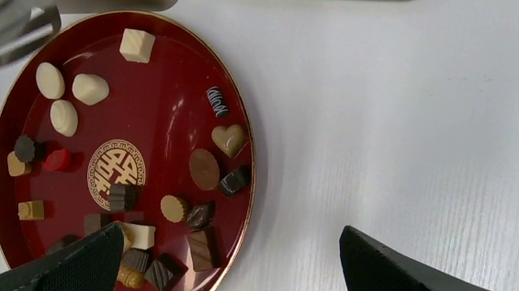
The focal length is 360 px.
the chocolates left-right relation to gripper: Left.
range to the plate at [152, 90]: 33.7 cm.
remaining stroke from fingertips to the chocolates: 12.3 cm.
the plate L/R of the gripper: Left.
